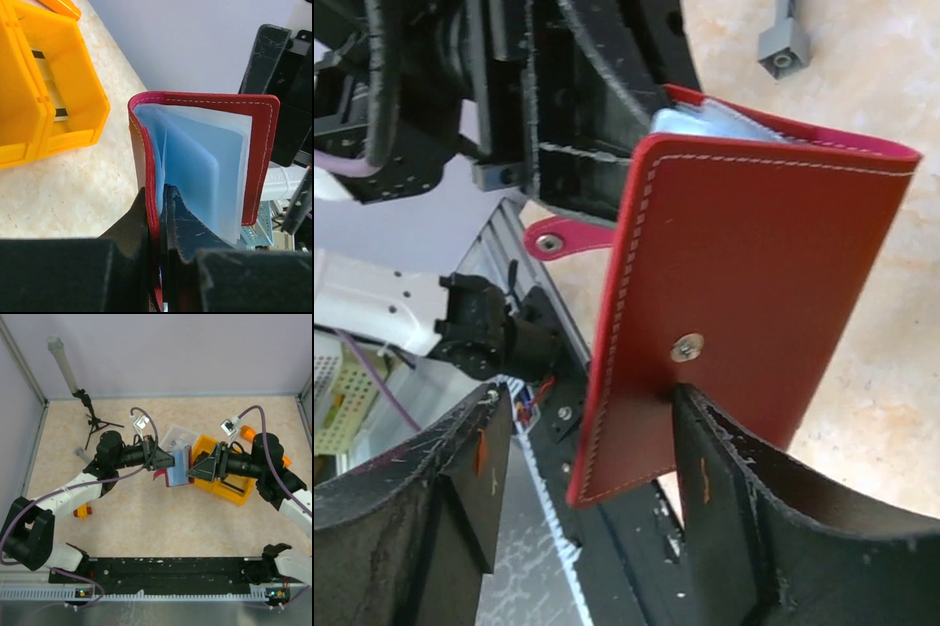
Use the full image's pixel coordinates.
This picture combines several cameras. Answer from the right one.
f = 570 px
<question>how far r the fingers from the red card holder near (753,249)</question>
<answer>5.6 centimeters</answer>
